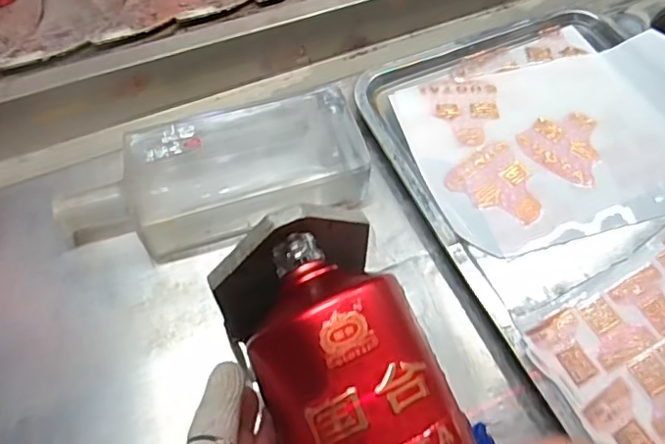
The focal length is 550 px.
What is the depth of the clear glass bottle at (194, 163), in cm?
42.4
